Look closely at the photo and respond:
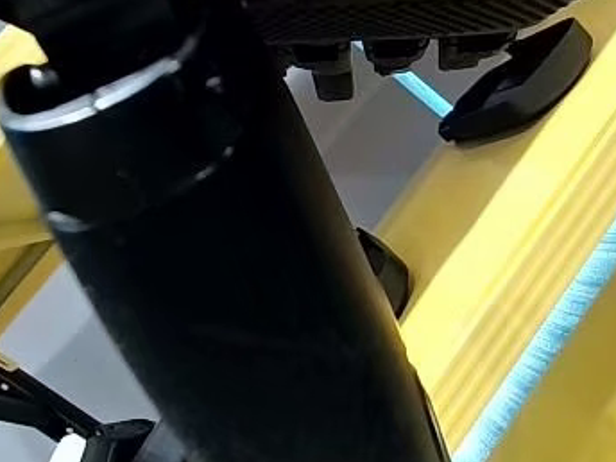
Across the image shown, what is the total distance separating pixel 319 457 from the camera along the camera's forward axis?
0.243 ft

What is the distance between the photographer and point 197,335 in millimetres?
67

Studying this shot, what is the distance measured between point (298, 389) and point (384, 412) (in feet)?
0.042

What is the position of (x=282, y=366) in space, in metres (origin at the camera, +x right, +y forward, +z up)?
(-0.003, 0.070, -0.017)

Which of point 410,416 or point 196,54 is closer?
point 196,54

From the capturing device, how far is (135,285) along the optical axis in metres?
0.065

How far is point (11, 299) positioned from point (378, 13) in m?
0.862

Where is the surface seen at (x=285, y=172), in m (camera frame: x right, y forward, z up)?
(-0.003, 0.064, 0.007)

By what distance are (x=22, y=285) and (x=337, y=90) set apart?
790mm

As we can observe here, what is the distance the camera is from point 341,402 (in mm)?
72

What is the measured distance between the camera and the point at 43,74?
0.197 ft

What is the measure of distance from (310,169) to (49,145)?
29 mm

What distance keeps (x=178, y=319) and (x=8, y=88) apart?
32mm

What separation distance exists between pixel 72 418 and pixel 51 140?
0.904 meters

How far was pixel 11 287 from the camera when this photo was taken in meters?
0.798

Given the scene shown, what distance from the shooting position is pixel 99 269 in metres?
0.065

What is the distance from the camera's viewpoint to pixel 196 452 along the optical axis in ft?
0.255

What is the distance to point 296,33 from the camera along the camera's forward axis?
72mm

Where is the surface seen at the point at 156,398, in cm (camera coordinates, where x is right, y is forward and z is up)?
(-2.0, 7.4, -2.1)
